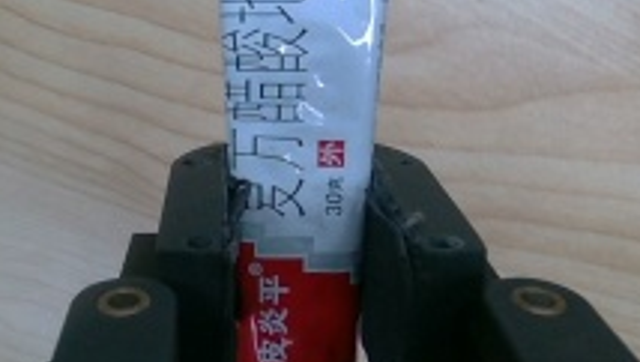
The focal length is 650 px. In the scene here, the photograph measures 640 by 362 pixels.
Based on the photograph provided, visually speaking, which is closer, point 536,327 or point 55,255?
point 536,327

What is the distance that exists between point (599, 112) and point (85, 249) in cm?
15.6

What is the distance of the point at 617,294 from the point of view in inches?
8.23

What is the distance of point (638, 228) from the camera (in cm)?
20.4

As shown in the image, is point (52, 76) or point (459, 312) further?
point (52, 76)

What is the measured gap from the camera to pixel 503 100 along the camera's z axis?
19.2 cm

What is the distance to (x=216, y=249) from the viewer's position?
0.076 metres

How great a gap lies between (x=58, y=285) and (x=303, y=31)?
0.483 ft

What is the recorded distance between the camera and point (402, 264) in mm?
82

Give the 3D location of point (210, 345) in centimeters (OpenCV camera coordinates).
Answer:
(-1.4, 2.0, 8.0)

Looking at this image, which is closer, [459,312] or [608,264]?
[459,312]

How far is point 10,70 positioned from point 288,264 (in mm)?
129

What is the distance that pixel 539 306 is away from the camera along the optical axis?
3.04 inches

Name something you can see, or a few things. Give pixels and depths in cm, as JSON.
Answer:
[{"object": "silver-and-red ointment tube", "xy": [306, 43], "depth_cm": 8.2}]

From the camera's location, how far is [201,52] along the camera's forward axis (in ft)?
0.597

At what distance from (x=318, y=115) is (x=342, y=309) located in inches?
1.13

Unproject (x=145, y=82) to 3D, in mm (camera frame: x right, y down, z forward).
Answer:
(-51, -29, 182)

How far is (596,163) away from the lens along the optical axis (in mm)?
199
